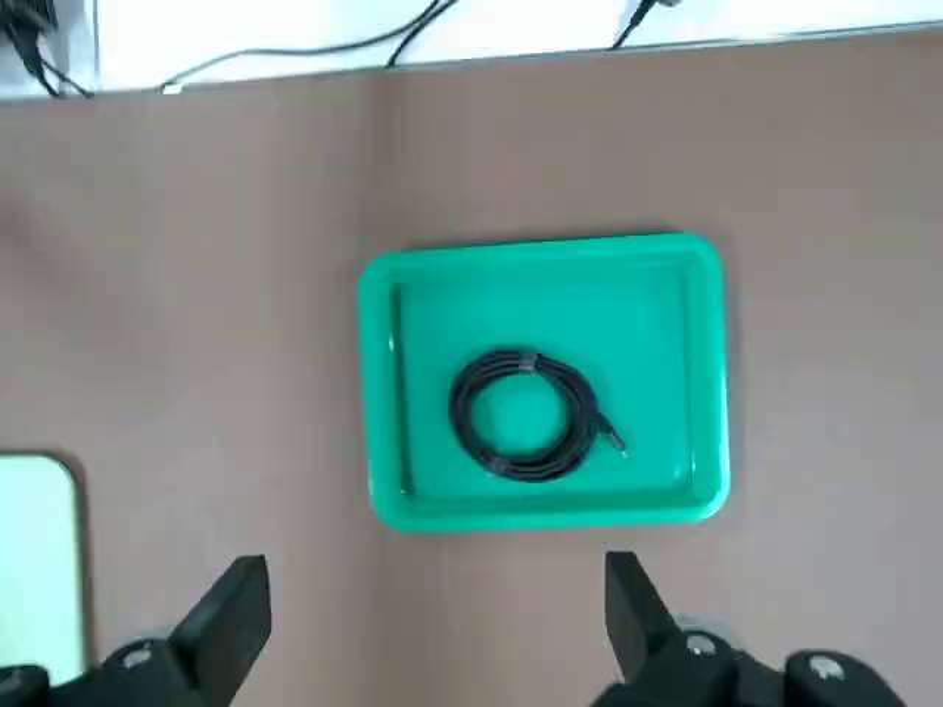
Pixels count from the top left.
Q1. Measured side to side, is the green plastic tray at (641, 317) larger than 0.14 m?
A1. yes

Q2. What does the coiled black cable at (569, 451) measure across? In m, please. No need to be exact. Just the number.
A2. 0.13

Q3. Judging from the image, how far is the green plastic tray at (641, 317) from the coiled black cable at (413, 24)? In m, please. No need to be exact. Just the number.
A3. 0.36

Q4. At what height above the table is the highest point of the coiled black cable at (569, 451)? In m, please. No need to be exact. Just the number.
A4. 0.02

